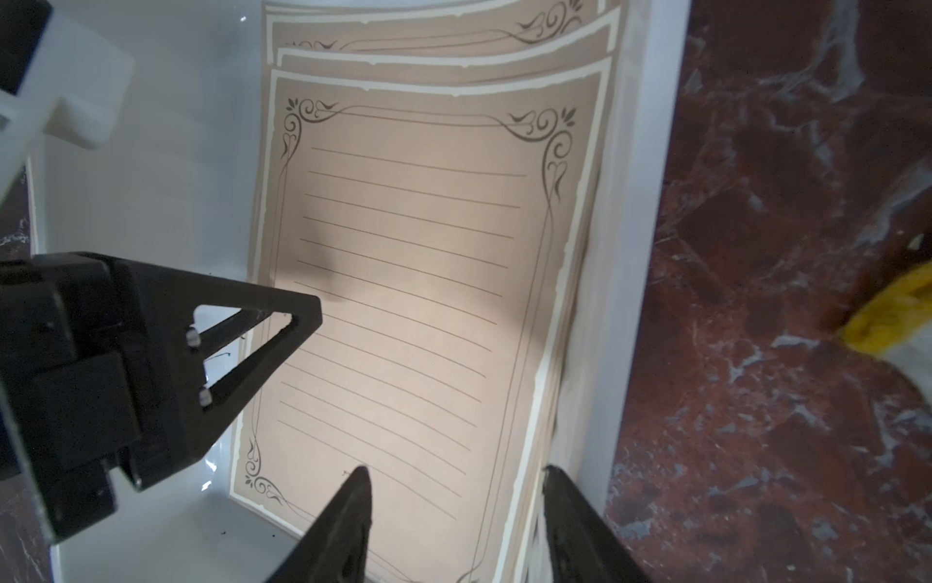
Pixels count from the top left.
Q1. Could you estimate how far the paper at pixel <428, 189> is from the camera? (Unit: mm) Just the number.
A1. 160

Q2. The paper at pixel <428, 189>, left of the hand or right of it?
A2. left

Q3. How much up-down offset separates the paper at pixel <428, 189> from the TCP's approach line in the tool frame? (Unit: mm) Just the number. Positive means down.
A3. -59

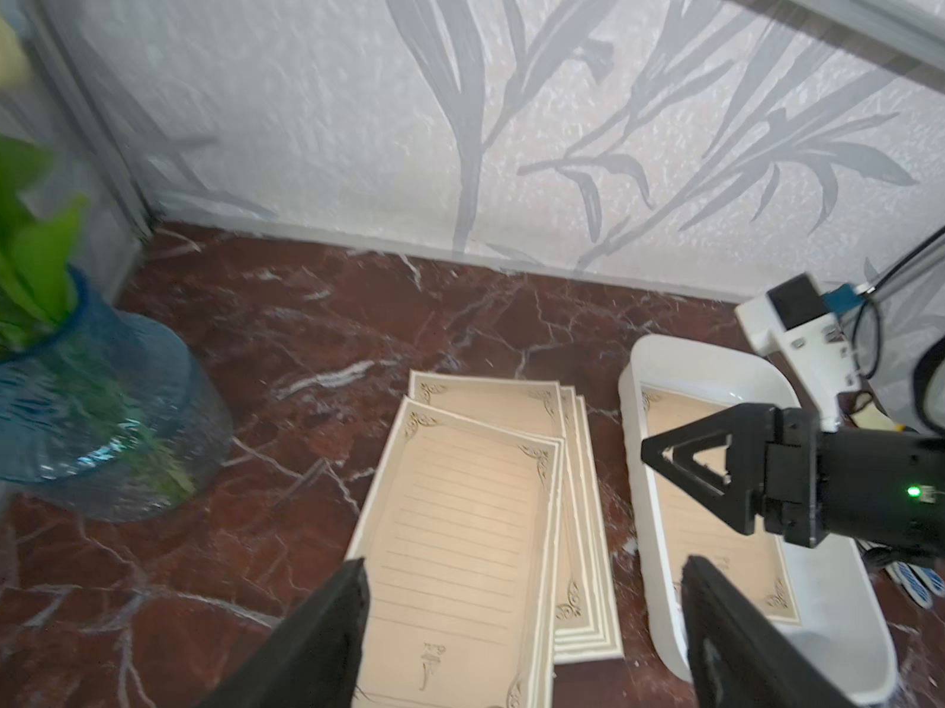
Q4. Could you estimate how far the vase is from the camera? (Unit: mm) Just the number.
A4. 244

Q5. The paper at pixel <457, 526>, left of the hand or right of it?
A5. left

